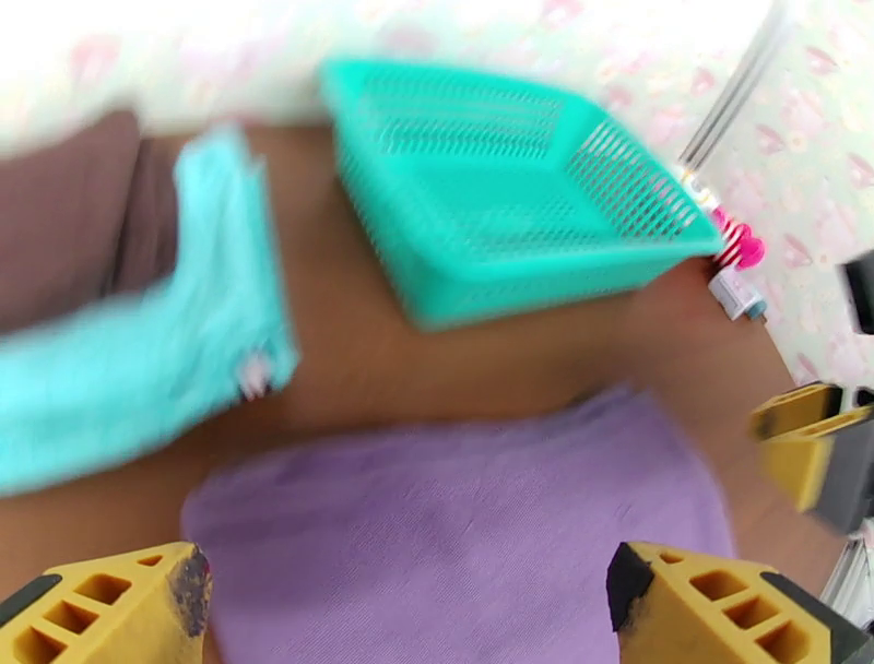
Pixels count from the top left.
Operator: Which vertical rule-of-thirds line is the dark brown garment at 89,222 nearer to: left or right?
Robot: Left.
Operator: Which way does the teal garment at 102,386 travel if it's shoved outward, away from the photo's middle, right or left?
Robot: Left.
